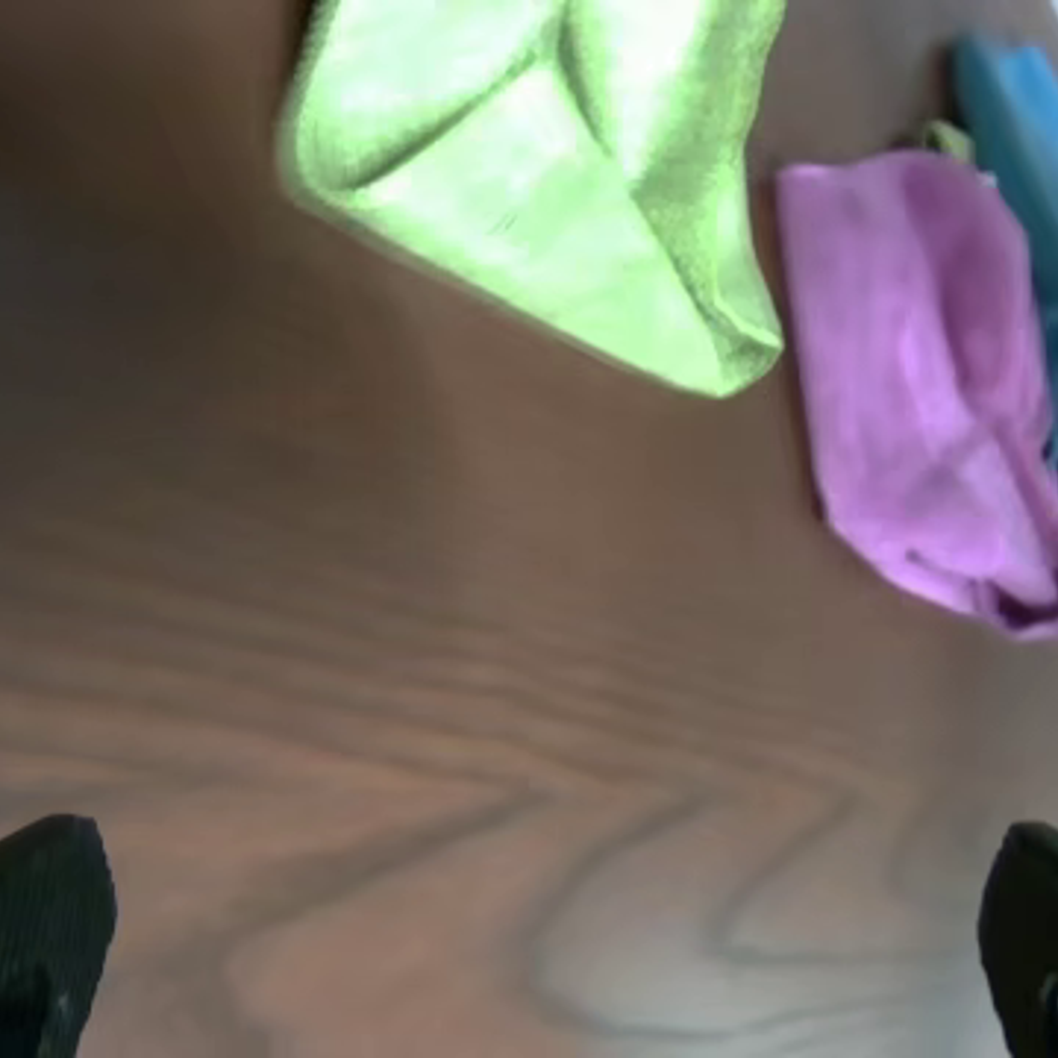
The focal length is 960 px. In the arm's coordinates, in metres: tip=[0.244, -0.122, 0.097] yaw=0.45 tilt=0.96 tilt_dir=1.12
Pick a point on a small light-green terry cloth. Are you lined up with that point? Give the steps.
Small light-green terry cloth: at (512, 130)
Going straight down, the gripper lands at: (66, 747)
Gap right in the picture ~ 0.092 m
Gap up in the picture ~ 0.142 m
Picture right, in the arm's axes = (cos(yaw), sin(yaw)) = (cos(0.45), sin(0.45)) = (0.900, 0.435)
Picture up, in the arm's axes = (-sin(yaw), cos(yaw)) = (-0.435, 0.900)
Move = gap right * picture right + gap up * picture up = 0.092 * (0.900, 0.435) + 0.142 * (-0.435, 0.900) = (0.021, 0.168) m
Target = tip + move = (0.244, -0.122) + (0.021, 0.168) = (0.265, 0.046) m
Length of the move = sqrt(0.021**2 + 0.168**2) = 0.169 m
Lined up (within 0.02 m)? 0.169 >= 0.02, so no
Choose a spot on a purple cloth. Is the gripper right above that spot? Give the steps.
Purple cloth: at (918, 348)
Going straight down, the gripper lands at: (66, 747)
Gap right in the picture ~ 0.354 m
Gap up in the picture ~ 0.142 m
Picture right, in the arm's axes = (cos(yaw), sin(yaw)) = (cos(0.45), sin(0.45)) = (0.900, 0.435)
Picture up, in the arm's axes = (-sin(yaw), cos(yaw)) = (-0.435, 0.900)
Move = gap right * picture right + gap up * picture up = 0.354 * (0.900, 0.435) + 0.142 * (-0.435, 0.900) = (0.257, 0.282) m
Target = tip + move = (0.244, -0.122) + (0.257, 0.282) = (0.501, 0.160) m
Length of the move = sqrt(0.257**2 + 0.282**2) = 0.382 m
Lined up (within 0.02 m)? 0.382 >= 0.02, so no
